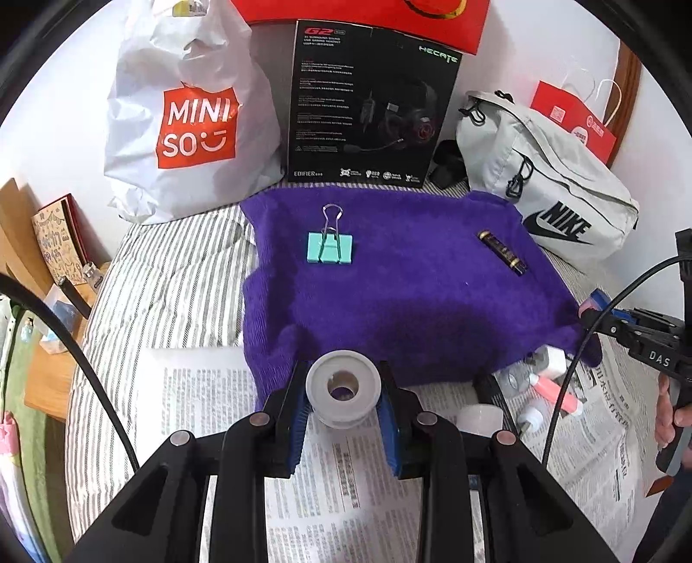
Quick check: width of the white tape roll at (342, 383)? I need it in inches. Answer in a sentence.

To fit around the white tape roll at (342, 383), the fingers should spread 1.1 in.

Let me check the distance from the white tape roll at (342, 383) to the Miniso bag at (193, 141). I need it in inches. Answer in a sentence.

The vector from the white tape roll at (342, 383) to the Miniso bag at (193, 141) has a length of 9.9 in.

Camera-to-purple towel at (426, 299) range? I need it in inches. Answer in a sentence.

The purple towel at (426, 299) sits 9.3 in from the camera.

